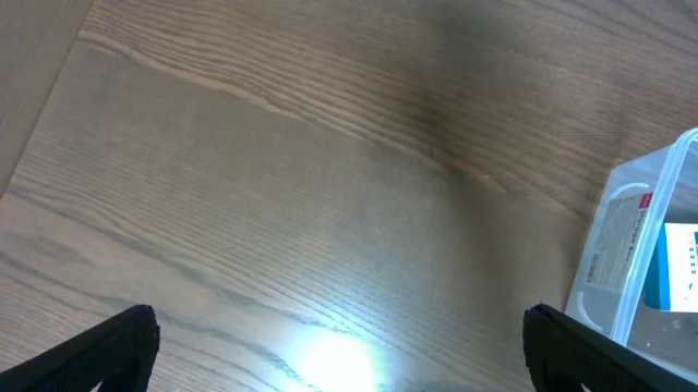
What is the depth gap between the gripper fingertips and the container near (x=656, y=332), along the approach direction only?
165 mm

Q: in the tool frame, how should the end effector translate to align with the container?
right by 282 mm, then down by 182 mm

